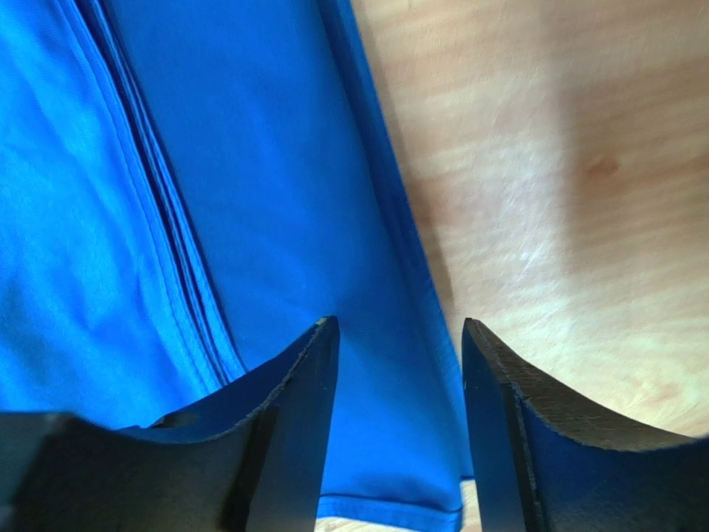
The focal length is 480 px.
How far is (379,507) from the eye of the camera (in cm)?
18.0

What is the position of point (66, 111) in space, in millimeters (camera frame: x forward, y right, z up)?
(156, -88, 47)

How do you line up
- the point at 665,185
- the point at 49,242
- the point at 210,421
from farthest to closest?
the point at 49,242 → the point at 665,185 → the point at 210,421

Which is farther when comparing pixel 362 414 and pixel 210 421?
pixel 362 414

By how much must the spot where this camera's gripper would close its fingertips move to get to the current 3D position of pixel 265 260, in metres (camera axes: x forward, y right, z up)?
(0.015, -0.043, 0.022)

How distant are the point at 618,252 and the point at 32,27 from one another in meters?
0.196

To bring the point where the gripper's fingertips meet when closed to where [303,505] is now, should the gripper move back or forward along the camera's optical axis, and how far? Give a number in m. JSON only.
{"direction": "back", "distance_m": 0.049}

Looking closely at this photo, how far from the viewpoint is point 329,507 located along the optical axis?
0.186m

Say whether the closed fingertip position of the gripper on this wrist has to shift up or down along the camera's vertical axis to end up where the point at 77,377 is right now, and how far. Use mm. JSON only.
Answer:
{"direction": "down", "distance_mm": 20}

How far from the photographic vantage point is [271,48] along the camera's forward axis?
0.144 meters

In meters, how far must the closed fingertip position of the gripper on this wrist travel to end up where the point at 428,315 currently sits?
0.021

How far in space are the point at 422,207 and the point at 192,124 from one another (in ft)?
0.251

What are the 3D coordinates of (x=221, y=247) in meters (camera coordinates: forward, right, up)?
(0.165, -0.044, 0.006)

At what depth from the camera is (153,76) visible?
0.152 meters

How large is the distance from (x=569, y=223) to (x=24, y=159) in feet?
0.581

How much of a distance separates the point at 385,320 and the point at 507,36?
9.7cm

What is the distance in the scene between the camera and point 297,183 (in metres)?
0.154

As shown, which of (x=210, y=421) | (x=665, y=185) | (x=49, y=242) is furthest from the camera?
(x=49, y=242)

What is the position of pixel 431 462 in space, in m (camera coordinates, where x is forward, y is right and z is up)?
(0.174, 0.029, -0.072)

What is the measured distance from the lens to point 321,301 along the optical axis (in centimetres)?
16.5

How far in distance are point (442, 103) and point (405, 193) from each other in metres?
0.030

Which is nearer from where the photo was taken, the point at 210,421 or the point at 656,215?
the point at 210,421

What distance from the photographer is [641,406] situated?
171mm

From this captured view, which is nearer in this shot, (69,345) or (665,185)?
(665,185)

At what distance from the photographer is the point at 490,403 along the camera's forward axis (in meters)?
0.098

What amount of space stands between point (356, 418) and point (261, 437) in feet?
0.354

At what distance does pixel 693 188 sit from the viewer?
146mm
